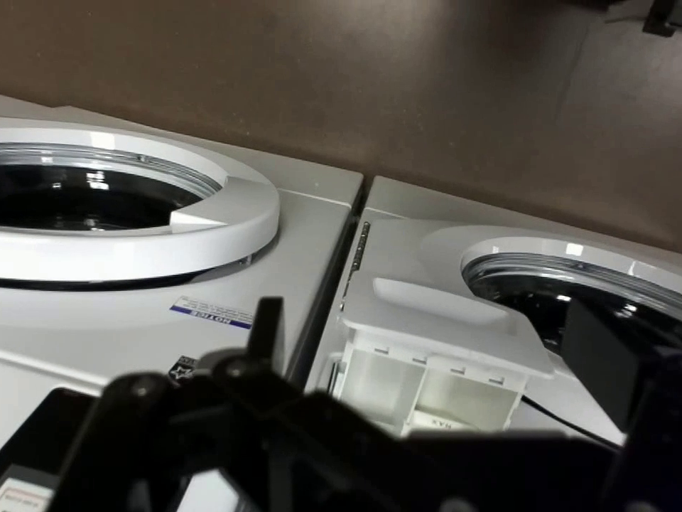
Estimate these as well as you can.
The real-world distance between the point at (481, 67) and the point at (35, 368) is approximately 96.7 cm.
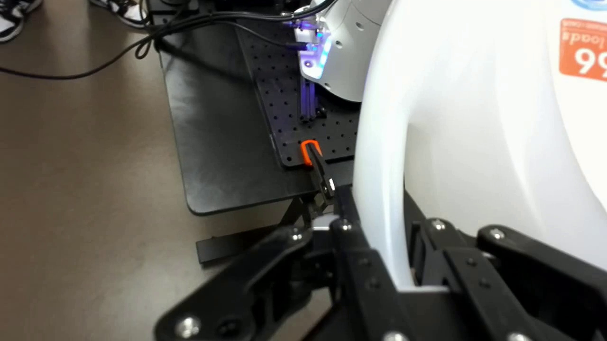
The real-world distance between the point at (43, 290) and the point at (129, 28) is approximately 116.8 cm.
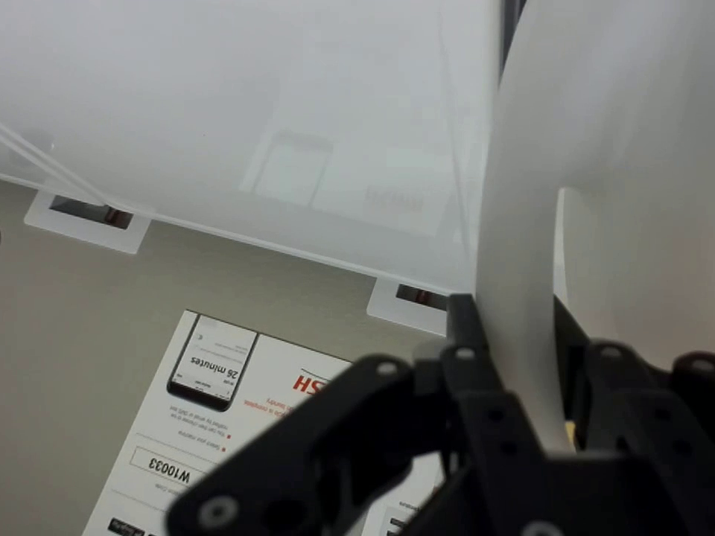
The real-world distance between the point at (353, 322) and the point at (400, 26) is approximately 72.3 cm.
